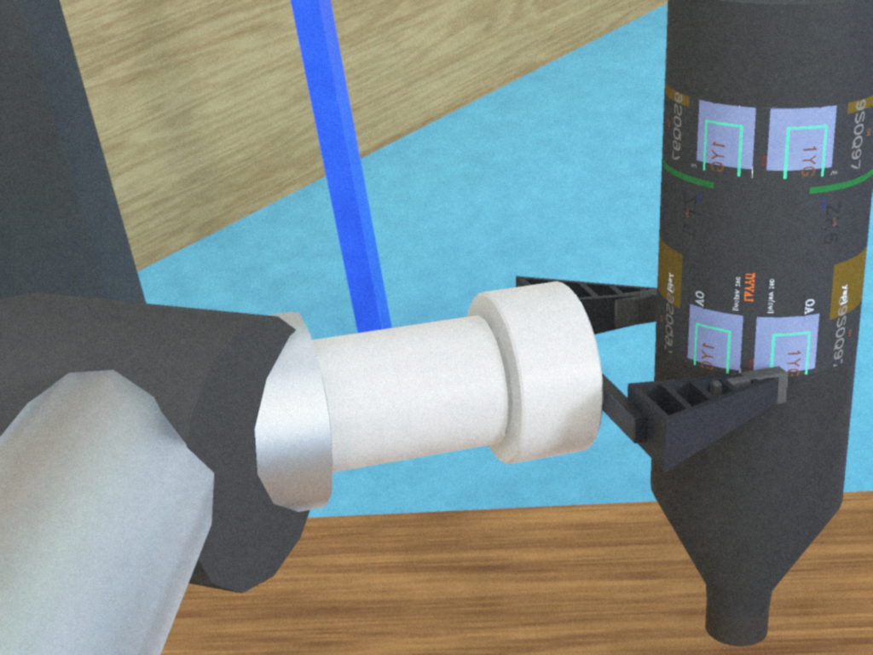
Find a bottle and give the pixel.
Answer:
(763, 275)

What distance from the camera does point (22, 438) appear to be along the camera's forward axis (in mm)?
480

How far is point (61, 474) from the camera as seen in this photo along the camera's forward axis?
17.69 inches

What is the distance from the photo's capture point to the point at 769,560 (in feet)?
2.18

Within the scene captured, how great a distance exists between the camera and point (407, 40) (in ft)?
10.99

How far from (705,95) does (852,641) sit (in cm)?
33.9

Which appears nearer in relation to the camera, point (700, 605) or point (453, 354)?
point (453, 354)

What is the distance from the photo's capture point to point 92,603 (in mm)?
399

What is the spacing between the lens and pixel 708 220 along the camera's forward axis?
0.60 metres

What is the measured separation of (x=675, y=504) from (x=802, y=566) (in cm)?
20.0

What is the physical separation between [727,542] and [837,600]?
17.9cm

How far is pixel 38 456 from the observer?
0.46 metres

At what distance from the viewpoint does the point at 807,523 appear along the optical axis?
0.65 m

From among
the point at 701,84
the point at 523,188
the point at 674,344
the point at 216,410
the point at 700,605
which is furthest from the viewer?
the point at 523,188

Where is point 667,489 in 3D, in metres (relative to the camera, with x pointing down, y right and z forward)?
(0.073, 0.104, 0.667)

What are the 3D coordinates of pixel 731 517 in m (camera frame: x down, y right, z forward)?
(0.083, 0.129, 0.647)

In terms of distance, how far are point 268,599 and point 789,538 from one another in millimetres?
343
